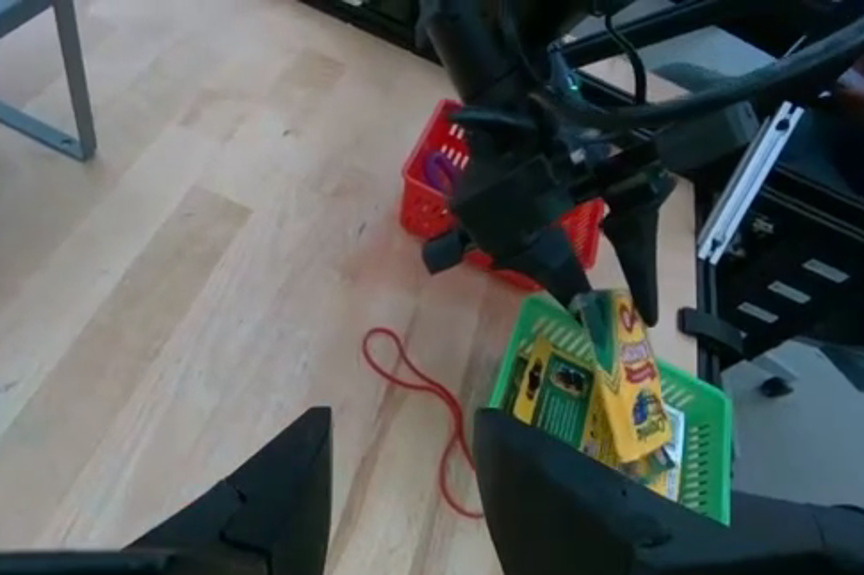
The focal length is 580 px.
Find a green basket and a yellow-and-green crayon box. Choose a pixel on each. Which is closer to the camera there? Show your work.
Green basket: at (693, 397), depth: about 37.7 cm
Yellow-and-green crayon box: at (626, 371), depth: about 32.8 cm
Compare the depths: 32.8 < 37.7
Closer to the camera: yellow-and-green crayon box
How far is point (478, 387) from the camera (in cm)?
39.7
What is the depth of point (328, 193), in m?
0.458
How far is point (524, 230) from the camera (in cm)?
28.7
